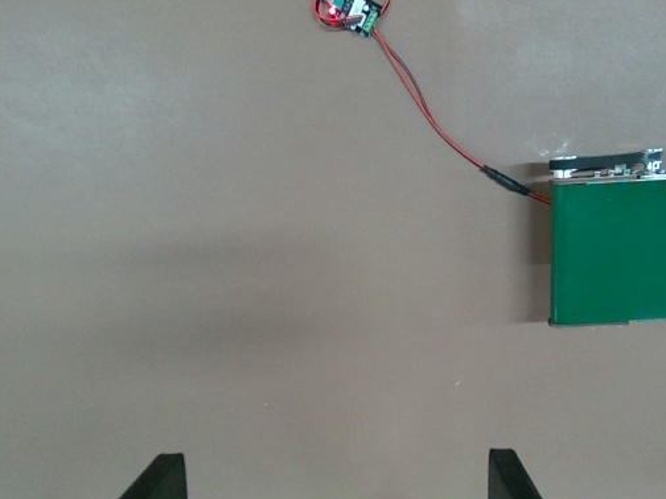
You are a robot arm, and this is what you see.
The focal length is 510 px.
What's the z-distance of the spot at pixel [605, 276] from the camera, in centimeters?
Approx. 50.7 cm
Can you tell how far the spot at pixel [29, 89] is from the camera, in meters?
Approx. 0.613 m
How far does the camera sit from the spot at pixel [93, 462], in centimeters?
Approx. 71.8 cm
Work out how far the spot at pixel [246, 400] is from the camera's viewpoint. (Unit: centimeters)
Approx. 66.9 cm
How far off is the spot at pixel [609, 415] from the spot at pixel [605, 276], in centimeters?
Approx. 22.1 cm
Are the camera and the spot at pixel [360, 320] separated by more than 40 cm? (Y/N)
Y
